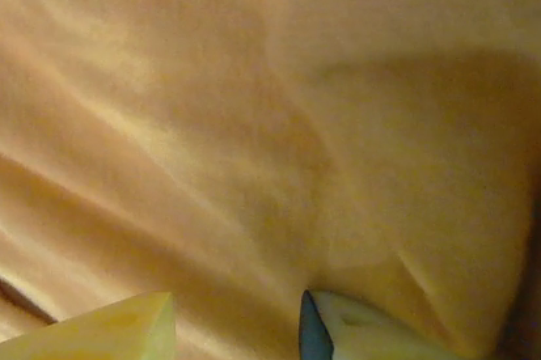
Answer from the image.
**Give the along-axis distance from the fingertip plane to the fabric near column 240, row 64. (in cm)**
about 1.5cm

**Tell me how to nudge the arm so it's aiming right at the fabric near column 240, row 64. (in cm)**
left: 0.0cm, up: 4.3cm

